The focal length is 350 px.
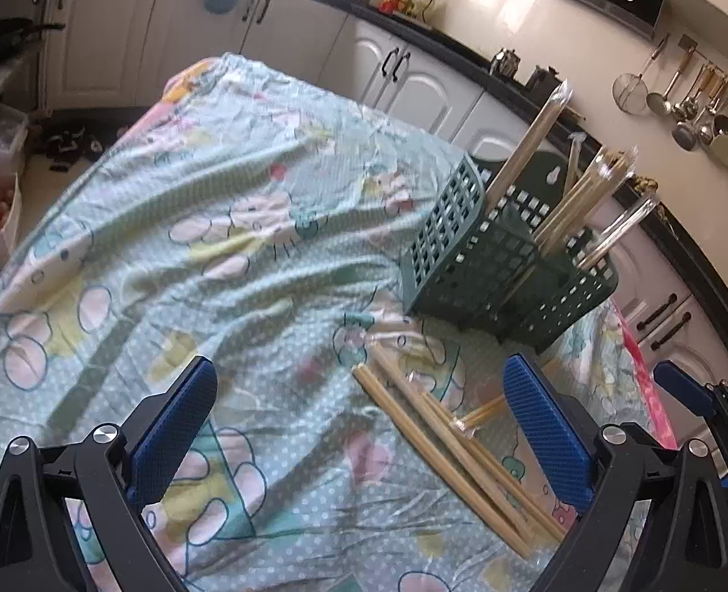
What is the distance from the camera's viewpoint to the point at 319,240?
29.8cm

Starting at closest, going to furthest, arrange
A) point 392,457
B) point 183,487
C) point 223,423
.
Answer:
1. point 183,487
2. point 223,423
3. point 392,457

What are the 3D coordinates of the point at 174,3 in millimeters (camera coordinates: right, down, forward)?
(-680, -1029, 795)

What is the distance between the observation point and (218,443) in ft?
0.534

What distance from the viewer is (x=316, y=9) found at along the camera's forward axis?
3.620 ft

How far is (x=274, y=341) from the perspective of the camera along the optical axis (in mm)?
218

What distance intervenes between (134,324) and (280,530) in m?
0.141

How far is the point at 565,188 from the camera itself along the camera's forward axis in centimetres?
26.9

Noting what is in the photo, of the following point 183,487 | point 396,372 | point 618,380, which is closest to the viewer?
point 183,487

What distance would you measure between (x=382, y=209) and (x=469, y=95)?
0.783 m

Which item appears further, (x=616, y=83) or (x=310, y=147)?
(x=616, y=83)

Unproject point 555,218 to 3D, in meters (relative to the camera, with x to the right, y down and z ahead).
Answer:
(0.134, -0.051, 0.216)

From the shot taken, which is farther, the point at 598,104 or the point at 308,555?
the point at 598,104

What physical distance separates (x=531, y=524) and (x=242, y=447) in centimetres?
21.3

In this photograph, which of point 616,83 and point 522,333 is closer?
point 522,333

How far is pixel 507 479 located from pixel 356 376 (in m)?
0.139

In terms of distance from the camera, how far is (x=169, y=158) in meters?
0.276

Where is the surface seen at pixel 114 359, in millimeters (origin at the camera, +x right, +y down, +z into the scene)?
(-137, 38, 159)

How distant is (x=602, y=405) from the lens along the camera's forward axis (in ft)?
1.098

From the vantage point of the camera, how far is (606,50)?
0.892m

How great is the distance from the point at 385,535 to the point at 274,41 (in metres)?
1.582

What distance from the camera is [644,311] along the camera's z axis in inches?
25.09

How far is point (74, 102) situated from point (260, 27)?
0.821m
